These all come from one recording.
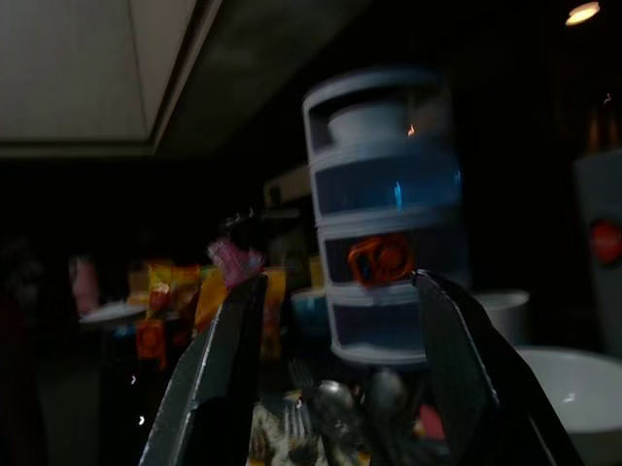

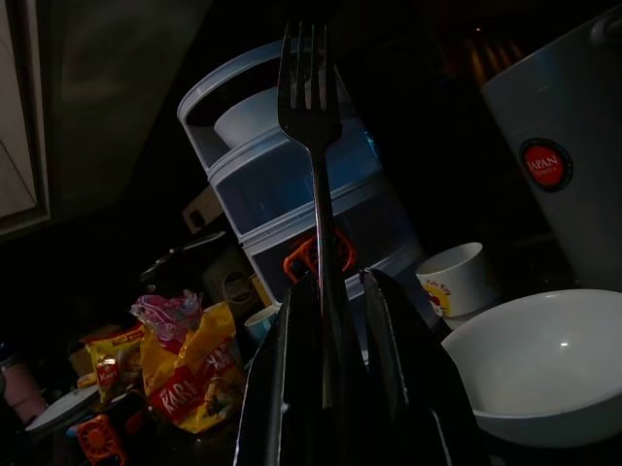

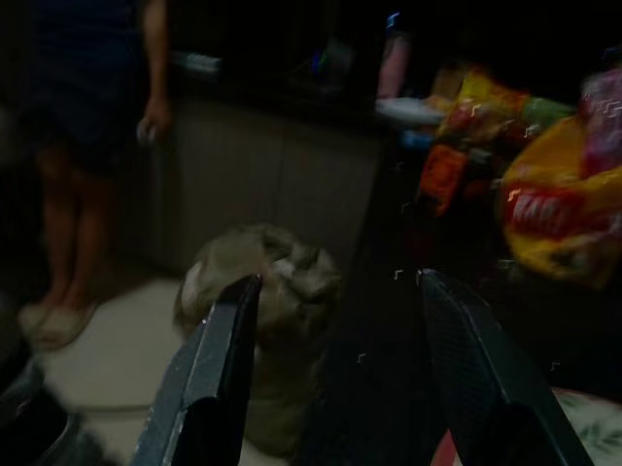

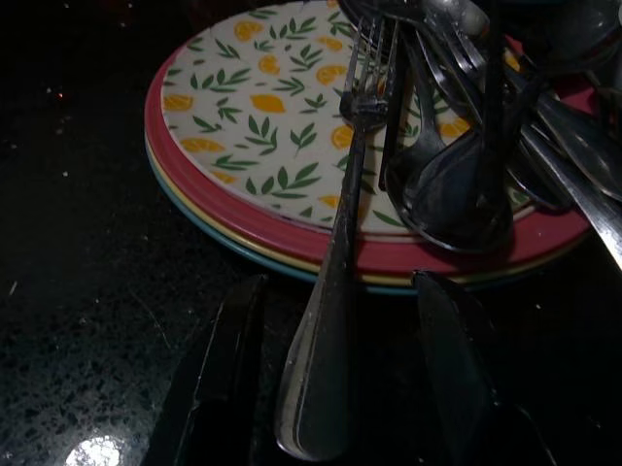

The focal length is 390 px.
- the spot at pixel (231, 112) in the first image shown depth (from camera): 102.9 centimeters
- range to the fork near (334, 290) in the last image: 11.1 centimeters
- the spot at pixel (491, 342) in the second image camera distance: 35.0 centimeters
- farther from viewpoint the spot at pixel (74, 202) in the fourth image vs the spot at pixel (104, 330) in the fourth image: the spot at pixel (74, 202) in the fourth image
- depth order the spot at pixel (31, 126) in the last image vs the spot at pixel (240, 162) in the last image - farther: the spot at pixel (31, 126) in the last image
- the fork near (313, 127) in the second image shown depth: 14.6 centimeters
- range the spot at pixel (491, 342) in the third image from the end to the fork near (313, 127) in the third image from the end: 29.5 centimeters
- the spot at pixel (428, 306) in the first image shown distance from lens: 10.0 centimeters
